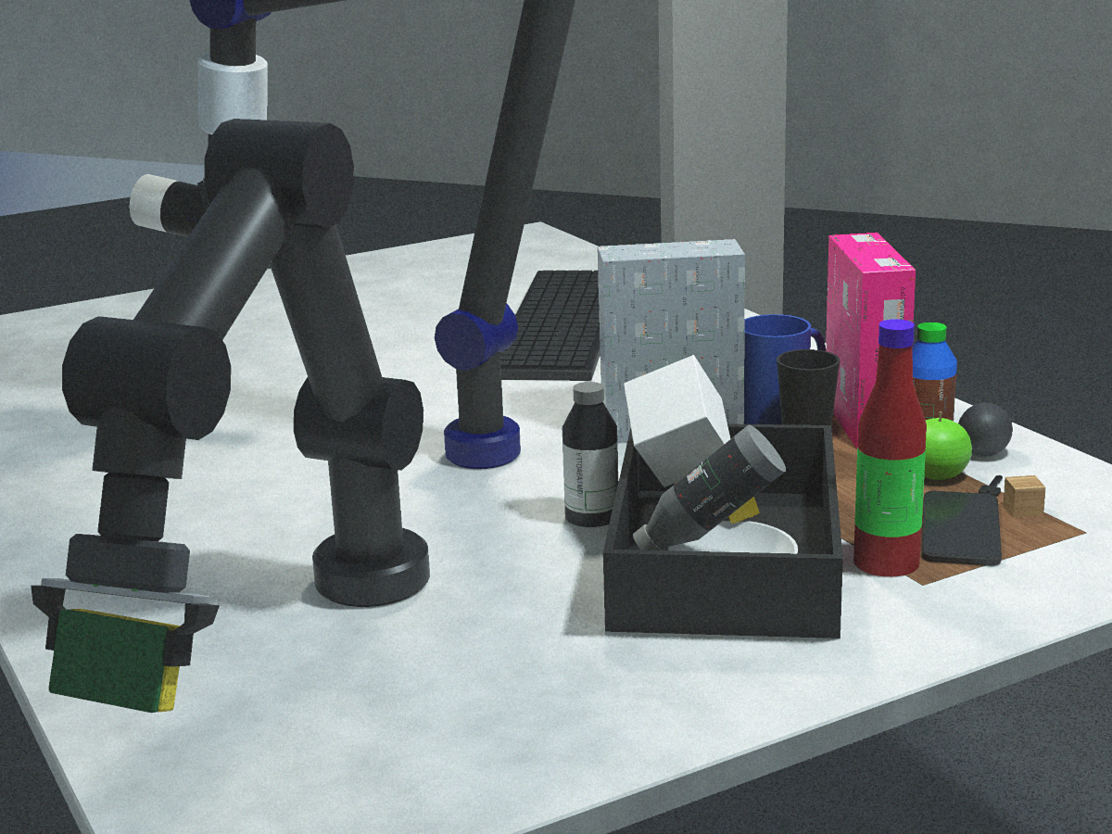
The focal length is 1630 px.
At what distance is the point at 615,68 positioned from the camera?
212.91 inches

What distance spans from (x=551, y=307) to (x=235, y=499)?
2.180ft

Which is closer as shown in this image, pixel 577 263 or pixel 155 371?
pixel 155 371

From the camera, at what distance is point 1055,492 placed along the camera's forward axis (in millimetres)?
1645

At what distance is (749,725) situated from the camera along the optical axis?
1.263m

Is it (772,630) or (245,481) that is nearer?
(772,630)

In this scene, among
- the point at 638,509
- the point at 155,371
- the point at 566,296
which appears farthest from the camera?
the point at 566,296

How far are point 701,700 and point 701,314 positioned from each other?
571 mm

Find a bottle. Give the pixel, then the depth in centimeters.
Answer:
(712, 491), 144.1 centimeters

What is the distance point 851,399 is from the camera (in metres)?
1.776

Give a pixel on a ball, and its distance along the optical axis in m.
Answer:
[987, 428], 1.705 m

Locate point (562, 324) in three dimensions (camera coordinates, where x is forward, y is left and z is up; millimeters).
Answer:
(2154, -8, 122)

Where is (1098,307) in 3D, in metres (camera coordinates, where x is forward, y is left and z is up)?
(4.241, -1.408, 0.285)

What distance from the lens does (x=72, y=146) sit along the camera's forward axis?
6.476m

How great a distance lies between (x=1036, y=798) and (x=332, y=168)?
146.0 cm

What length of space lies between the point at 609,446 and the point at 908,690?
41.0 centimetres

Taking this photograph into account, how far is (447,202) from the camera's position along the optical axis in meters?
5.552

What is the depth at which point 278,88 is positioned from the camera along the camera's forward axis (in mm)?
5982

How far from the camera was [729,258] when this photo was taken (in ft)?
5.705
